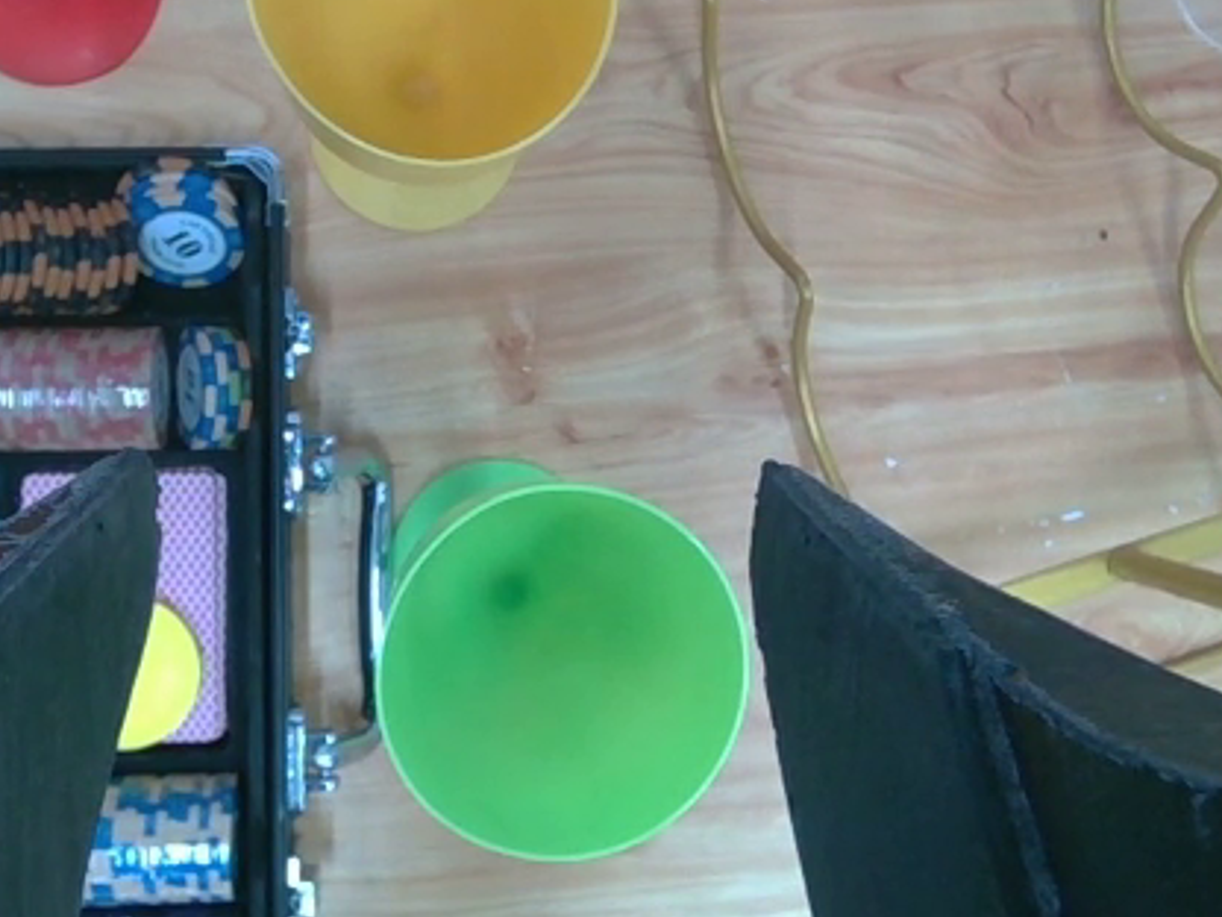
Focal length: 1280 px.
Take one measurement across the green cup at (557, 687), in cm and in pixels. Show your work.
Physical size ≈ 8.4 cm
Endpoints: (529, 859), (592, 485)
Size in the image = √((592 − 529)² + (859 − 485)²) = 379 px
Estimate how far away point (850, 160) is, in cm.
45.6
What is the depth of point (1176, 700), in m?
0.083
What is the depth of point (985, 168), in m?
0.459
